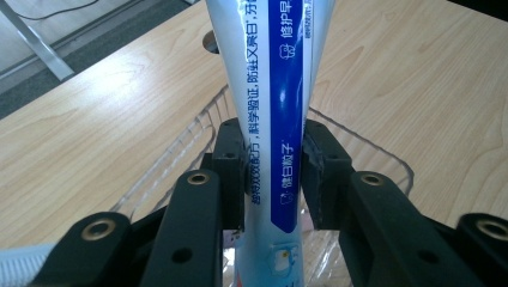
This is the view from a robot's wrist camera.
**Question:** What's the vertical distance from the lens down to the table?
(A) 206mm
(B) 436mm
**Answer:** (A) 206mm

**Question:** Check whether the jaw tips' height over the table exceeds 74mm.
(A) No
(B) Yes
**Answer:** (B) Yes

